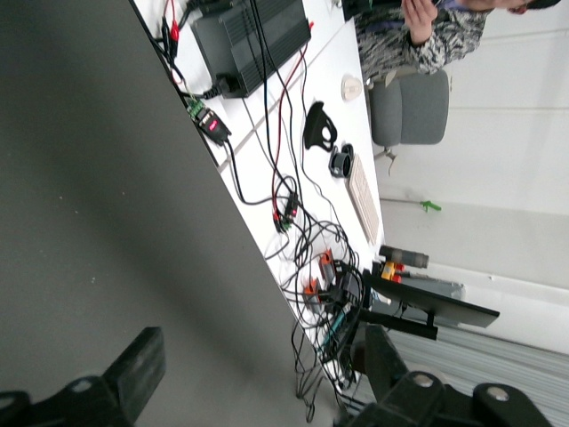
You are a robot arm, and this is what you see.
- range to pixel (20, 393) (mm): 100
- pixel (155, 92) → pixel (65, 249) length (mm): 223
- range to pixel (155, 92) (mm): 450
